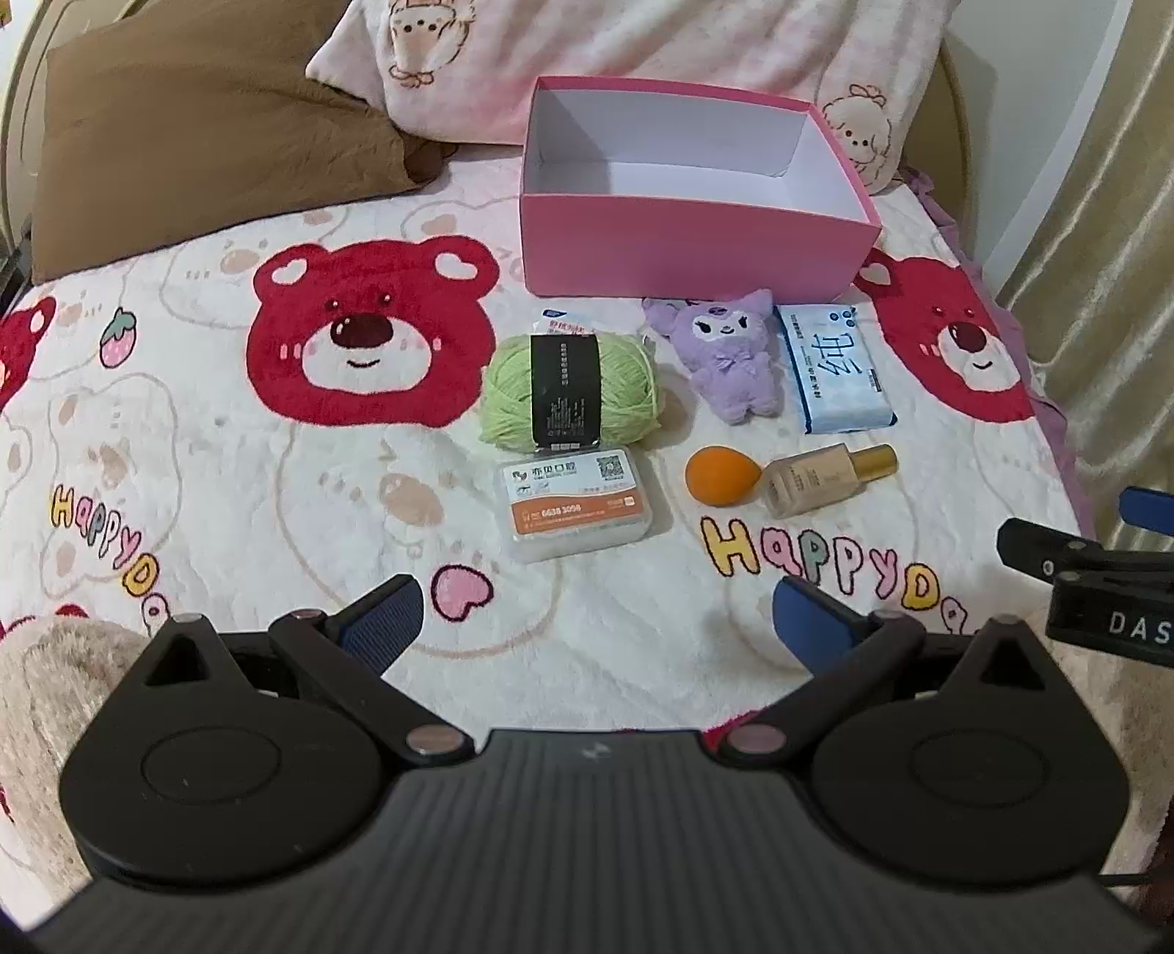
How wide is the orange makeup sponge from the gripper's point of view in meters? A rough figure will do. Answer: 0.05
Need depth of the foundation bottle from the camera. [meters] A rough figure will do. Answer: 0.36
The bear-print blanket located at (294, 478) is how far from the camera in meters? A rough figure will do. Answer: 0.36
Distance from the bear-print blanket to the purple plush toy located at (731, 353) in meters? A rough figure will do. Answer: 0.34
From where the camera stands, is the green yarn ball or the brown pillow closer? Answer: green yarn ball
